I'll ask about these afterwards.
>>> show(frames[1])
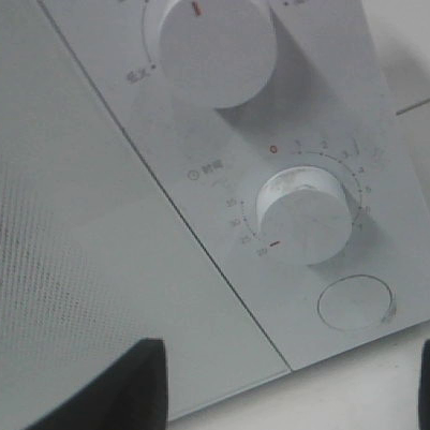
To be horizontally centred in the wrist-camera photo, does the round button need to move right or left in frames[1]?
left
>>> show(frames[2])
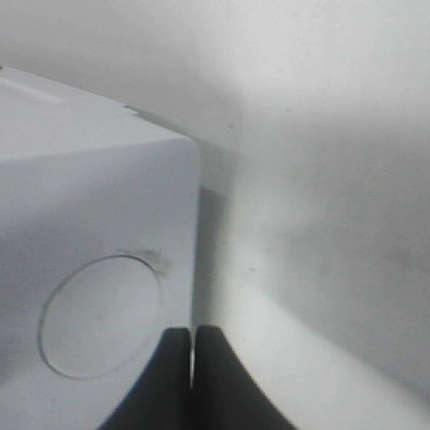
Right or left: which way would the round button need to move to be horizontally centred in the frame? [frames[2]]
right
